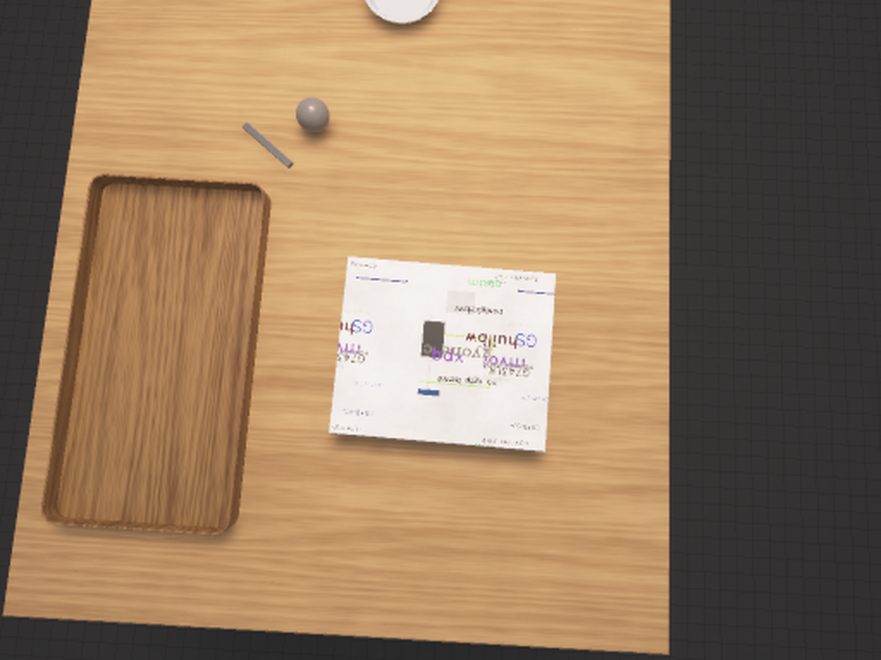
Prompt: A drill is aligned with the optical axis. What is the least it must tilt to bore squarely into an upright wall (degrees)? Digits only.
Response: 83

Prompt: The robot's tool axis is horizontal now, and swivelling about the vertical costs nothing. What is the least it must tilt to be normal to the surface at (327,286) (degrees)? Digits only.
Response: 90

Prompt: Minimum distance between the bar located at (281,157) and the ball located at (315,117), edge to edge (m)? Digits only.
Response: 0.039

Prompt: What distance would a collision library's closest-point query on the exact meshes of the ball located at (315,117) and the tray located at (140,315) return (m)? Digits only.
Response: 0.087

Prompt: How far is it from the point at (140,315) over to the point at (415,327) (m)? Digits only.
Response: 0.329

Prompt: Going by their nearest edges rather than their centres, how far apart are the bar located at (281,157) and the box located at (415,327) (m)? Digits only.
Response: 0.144

